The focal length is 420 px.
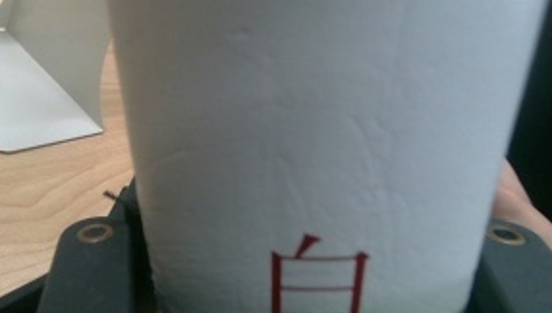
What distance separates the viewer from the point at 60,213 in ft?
0.745

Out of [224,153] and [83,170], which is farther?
[83,170]

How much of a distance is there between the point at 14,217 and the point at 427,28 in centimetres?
22.7

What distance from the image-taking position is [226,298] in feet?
0.211

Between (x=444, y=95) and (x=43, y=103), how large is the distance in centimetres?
30.0

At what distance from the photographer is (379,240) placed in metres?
0.059

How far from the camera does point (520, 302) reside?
6.3cm

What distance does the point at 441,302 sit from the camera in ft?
0.225

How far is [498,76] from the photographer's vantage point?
2.05 inches

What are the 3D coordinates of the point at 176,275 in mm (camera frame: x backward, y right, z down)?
(-66, -16, 19)

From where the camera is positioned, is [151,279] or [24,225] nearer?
[151,279]

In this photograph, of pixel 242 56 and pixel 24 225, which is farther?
pixel 24 225

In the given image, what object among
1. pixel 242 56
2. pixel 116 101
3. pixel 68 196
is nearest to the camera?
pixel 242 56

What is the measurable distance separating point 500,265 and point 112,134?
29.1 cm

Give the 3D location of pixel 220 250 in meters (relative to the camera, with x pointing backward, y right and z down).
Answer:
(-0.060, -0.008, 0.013)

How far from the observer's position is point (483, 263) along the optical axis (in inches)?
2.81

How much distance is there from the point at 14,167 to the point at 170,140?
0.739 ft

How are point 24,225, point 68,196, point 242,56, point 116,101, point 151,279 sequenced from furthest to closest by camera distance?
point 116,101
point 68,196
point 24,225
point 151,279
point 242,56

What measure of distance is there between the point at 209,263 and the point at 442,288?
0.117 ft

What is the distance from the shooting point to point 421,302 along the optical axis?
0.220ft

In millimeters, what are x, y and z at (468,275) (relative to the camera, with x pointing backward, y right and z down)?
(-69, 29, 18)

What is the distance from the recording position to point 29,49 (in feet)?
1.023

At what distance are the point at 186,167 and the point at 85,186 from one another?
0.747 ft
